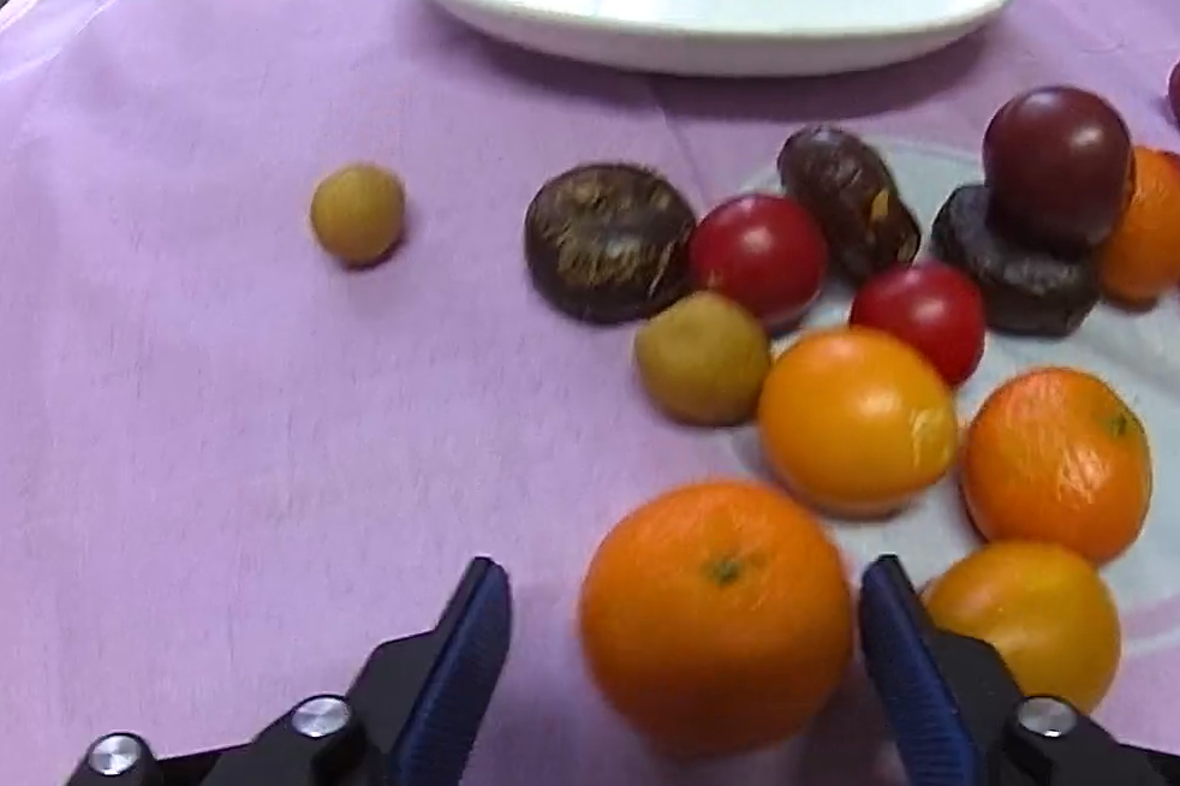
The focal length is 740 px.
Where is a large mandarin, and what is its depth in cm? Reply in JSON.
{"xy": [715, 617], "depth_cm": 10.1}
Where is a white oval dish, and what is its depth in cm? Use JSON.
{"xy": [697, 52], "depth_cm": 19.3}
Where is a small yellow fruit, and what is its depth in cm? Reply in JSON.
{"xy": [357, 214], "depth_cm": 16.8}
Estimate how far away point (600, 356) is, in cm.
16.8
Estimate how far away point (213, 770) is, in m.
0.062
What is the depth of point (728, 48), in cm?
19.1
